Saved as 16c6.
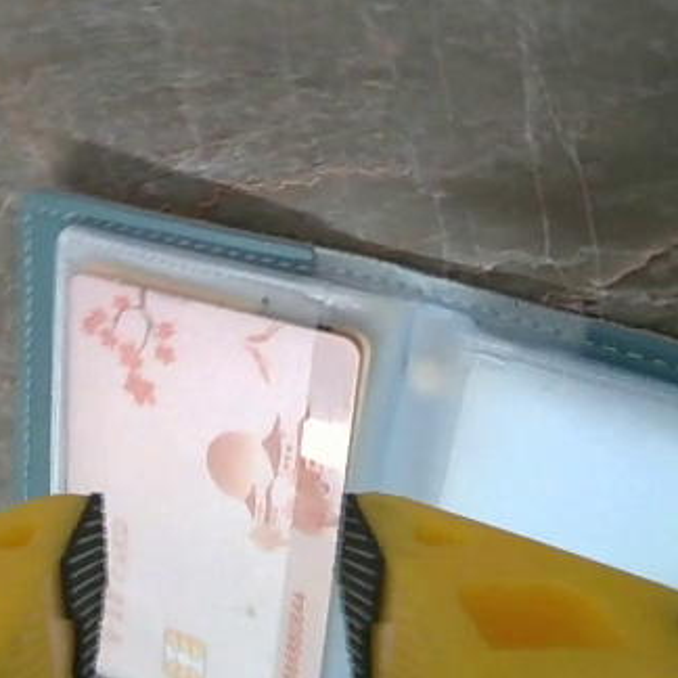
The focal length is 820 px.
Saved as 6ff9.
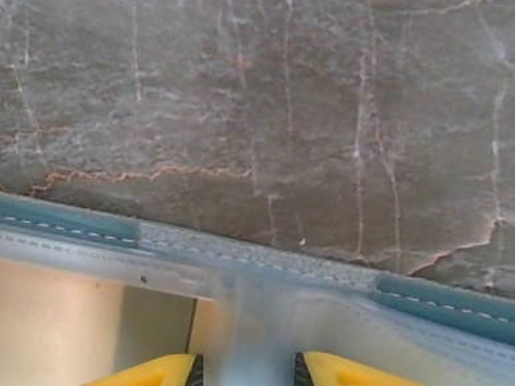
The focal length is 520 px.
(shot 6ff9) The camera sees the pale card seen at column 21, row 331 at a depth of 97 millimeters.
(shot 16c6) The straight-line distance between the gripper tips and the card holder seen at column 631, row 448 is 57 millimeters.
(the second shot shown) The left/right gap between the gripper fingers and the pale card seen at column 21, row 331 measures 44 millimeters left.
